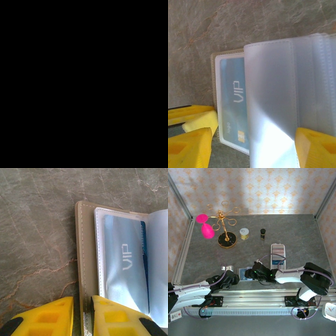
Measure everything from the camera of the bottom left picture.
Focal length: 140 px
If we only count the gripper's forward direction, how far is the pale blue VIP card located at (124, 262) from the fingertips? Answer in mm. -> 24
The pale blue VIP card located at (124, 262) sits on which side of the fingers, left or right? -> right
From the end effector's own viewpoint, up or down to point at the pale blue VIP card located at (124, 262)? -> up
